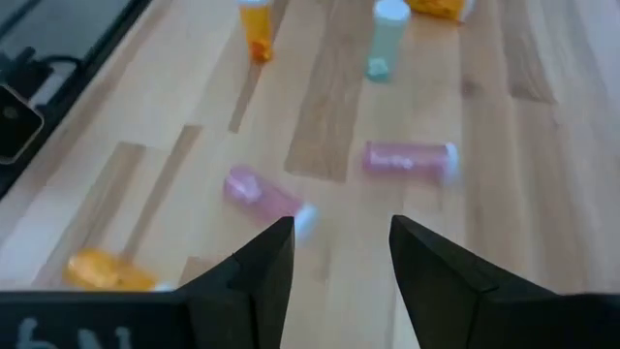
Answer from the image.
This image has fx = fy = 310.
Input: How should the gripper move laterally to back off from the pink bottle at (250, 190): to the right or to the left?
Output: right
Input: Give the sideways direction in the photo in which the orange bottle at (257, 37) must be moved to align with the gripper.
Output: right
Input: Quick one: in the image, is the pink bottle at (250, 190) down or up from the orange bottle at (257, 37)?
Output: down
